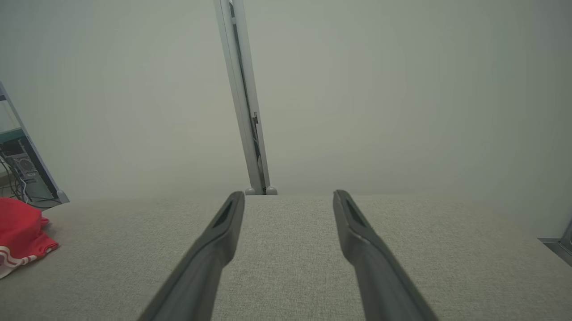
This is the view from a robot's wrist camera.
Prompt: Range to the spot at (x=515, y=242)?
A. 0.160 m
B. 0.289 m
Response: B

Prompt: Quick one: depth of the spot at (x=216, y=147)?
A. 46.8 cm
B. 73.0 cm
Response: B

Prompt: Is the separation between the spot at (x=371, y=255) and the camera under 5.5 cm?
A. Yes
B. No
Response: B

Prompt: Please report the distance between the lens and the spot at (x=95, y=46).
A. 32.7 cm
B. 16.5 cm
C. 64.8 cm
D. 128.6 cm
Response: C

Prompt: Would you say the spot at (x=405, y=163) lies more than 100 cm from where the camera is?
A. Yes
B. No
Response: B

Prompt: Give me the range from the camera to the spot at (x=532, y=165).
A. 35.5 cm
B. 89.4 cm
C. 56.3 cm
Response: C

